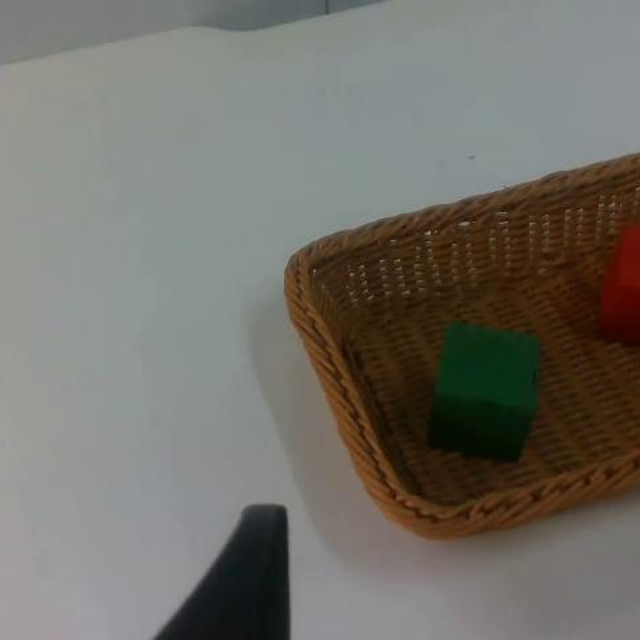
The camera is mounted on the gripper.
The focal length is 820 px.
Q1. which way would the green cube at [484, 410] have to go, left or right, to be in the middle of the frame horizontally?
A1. left

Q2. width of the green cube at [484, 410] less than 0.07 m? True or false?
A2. True.

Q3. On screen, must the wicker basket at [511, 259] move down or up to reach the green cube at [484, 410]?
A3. down

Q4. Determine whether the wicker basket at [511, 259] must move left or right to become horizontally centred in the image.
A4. left

